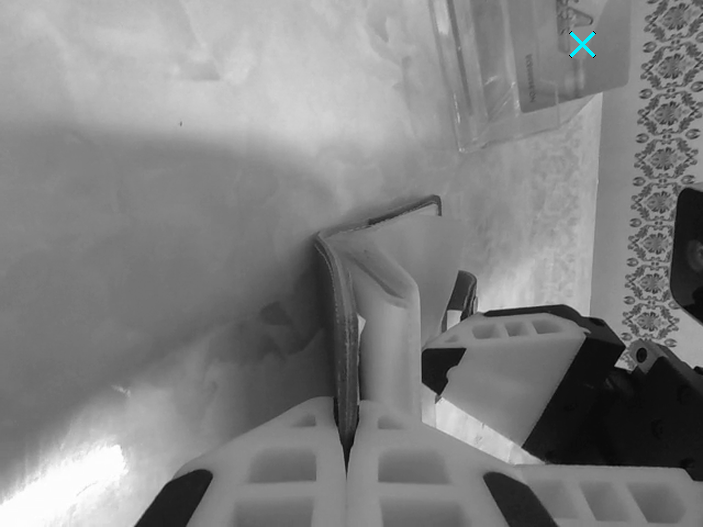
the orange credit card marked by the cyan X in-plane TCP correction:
118 mm to the right and 78 mm up.
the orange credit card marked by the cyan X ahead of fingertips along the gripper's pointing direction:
175 mm.
